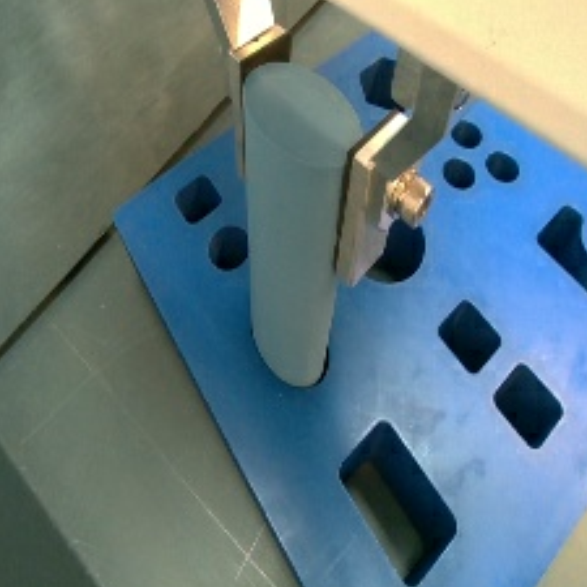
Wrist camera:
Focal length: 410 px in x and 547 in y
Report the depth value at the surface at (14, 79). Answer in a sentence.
The surface at (14, 79) appears at a camera distance of 24.5 centimeters.
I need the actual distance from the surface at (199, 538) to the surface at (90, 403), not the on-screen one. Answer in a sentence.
Going straight from the surface at (199, 538) to the surface at (90, 403) covers 9.0 centimeters.
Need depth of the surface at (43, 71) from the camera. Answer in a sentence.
The camera sees the surface at (43, 71) at a depth of 25.4 centimeters.
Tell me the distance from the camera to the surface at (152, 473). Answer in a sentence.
The distance from the camera to the surface at (152, 473) comes out to 22.1 centimeters.
